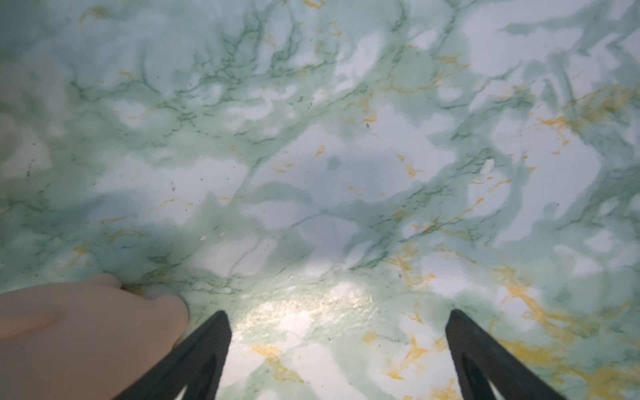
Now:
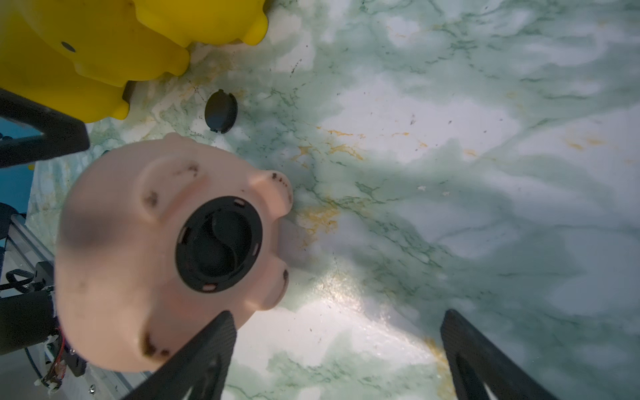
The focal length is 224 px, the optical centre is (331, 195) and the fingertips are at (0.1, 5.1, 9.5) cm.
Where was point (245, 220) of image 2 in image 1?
out of view
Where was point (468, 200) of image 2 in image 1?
[237, 233]
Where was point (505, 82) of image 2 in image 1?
[226, 139]
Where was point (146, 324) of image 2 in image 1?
out of view
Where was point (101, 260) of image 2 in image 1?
out of view
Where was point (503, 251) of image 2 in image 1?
[272, 256]
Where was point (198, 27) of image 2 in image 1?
out of view
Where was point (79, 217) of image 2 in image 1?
out of view
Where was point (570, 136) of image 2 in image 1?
[276, 166]
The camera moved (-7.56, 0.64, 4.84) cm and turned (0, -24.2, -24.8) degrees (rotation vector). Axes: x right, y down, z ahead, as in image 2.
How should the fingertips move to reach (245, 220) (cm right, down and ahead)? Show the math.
In image 1: out of view, so can't triangulate
Estimated depth ≈ 12.0 cm
Right of the camera = (x − centre x) × depth ÷ focal length = (245 − 331) × 12.0 ÷ 224 = -4.6 cm
Down from the camera = (y − centre y) × depth ÷ focal length = (220 − 195) × 12.0 ÷ 224 = 1.3 cm
From the fingertips = (right, down, depth) − fingertips = (-4.6, 1.3, 12.0) − (0.1, 5.1, 9.5) = (-4.7, -3.8, 2.5) cm
Between the fingers? no
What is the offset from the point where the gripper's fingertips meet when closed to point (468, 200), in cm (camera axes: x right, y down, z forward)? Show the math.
In image 1: (237, 233)
Lens distortion: small
Without the rotation = (237, 233) rotated by (0, 24.2, 24.8) degrees = (327, 210)
Disparity in x = 327 − 468 = -141 px
Pixels from centre = 327 − 331 = -4 px
Depth = (focal length × move right − pixels from centre × move ahead) ÷ disparity = (224 × (-7.56) − (-4) × 4.84) ÷ (-141) = (-1693.44 − (-19.36)) ÷ (-141) = -1674.08 ÷ (-141) = 11.9 cm
Right of the camera = (x − centre x) × depth ÷ focal length = (468 − 331) × 11.9 ÷ 224 = 7.3 cm
Down from the camera = (y − centre y) × depth ÷ focal length = (200 − 195) × 11.9 ÷ 224 = 0.3 cm
From the fingertips = (right, down, depth) − fingertips = (7.3, 0.3, 11.9) − (0.1, 5.1, 9.5) = (7.2, -4.8, 2.4) cm
Between the fingers? no
